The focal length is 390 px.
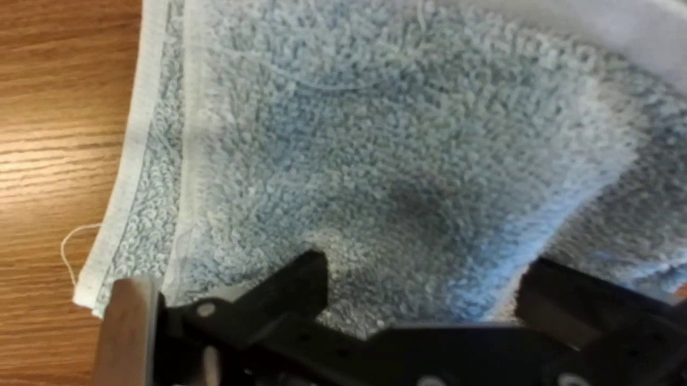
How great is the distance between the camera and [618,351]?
0.257 ft

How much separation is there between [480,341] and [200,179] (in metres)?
0.101

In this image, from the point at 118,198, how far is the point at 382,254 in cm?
9.7

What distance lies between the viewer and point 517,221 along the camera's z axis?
126 mm

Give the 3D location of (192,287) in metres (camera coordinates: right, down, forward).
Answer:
(-0.058, 0.035, 0.150)

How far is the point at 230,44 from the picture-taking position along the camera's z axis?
0.120m

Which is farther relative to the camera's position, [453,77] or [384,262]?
[384,262]

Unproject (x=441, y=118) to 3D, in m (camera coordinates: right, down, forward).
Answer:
(0.029, -0.023, 0.118)

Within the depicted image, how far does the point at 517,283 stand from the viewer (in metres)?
0.136

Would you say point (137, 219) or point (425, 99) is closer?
point (425, 99)

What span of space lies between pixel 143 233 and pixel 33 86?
59 mm

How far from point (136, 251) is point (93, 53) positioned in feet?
0.231

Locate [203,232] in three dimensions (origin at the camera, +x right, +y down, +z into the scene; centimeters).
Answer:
(-5.1, 1.4, 14.3)

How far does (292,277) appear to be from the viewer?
0.118m

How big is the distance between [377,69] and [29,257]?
0.154m

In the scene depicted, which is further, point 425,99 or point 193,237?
point 193,237

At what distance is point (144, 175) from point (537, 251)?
0.137 meters

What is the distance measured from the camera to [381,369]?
2.95 inches

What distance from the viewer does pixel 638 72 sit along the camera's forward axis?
0.109 m

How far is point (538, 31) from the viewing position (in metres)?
0.110

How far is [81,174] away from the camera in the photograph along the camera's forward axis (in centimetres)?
14.0
